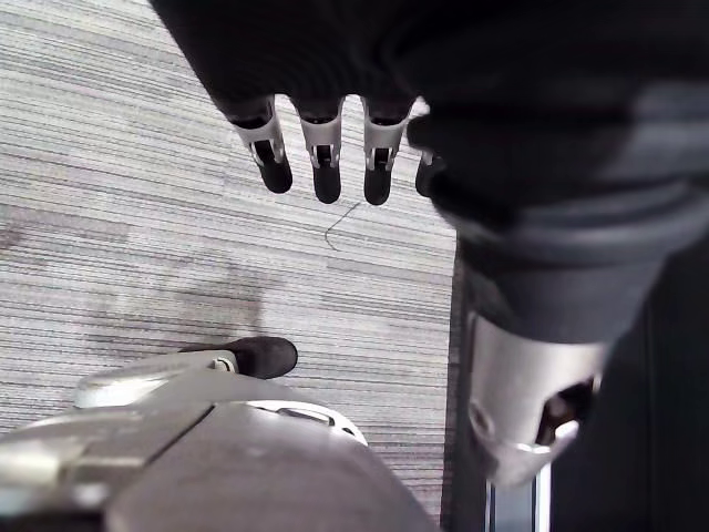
The real-world distance between point (497, 478) and point (566, 371) is approximately 46 millimetres.
The camera sees the floor at (134, 222) at a depth of 516 millimetres.
Of point (125, 488) and point (154, 60), nearest the camera position is point (125, 488).
Along the camera's viewing axis, point (104, 149) is 520 millimetres out.
